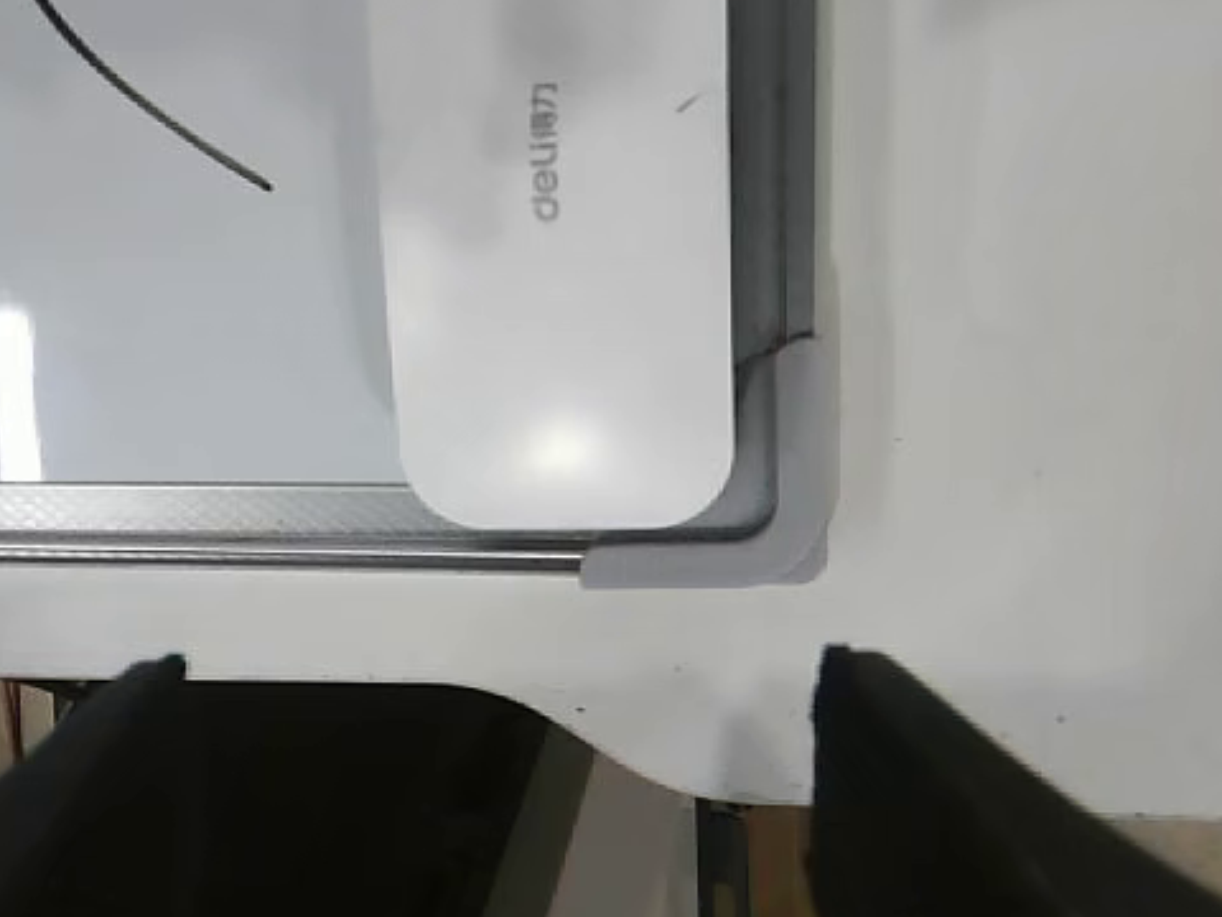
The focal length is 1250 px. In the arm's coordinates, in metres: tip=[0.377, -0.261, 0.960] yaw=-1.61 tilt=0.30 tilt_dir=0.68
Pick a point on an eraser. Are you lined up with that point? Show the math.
Eraser: pixel (556, 238)
Spot straight below the gripper: (604, 505)
Error right in the image ≈ -0.009 m
Error up in the image ≈ 0.047 m
Image right, in the arm's axes = (cos(yaw), sin(yaw)) = (cos(-1.61), sin(-1.61)) = (-0.039, -0.999)
Image up, in the arm's axes = (-sin(yaw), cos(yaw)) = (0.999, -0.039)
Move = error right × image right + error up × image up = -0.009 × (-0.039, -0.999) + 0.047 × (0.999, -0.039) = (0.047, 0.007) m
Goal = tip + move = (0.377, -0.261) + (0.047, 0.007) = (0.424, -0.254) m
Length of the move = √(0.047² + 0.007²) = 0.048 m
Lined up (within 0.02 m)? 0.048 ≥ 0.02, so no
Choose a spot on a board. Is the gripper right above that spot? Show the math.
Board: pixel (276, 342)
Spot straight below the gripper: (604, 505)
Error right in the image ≈ -0.070 m
Error up in the image ≈ 0.025 m
Image right, in the arm's axes = (cos(yaw), sin(yaw)) = (cos(-1.61), sin(-1.61)) = (-0.039, -0.999)
Image up, in the arm's axes = (-sin(yaw), cos(yaw)) = (0.999, -0.039)
Move = error right × image right + error up × image up = -0.070 × (-0.039, -0.999) + 0.025 × (0.999, -0.039) = (0.028, 0.069) m
Goal = tip + move = (0.377, -0.261) + (0.028, 0.069) = (0.405, -0.192) m
Length of the move = √(0.028² + 0.069²) = 0.074 m
Lined up (within 0.02 m)? 0.074 ≥ 0.02, so no
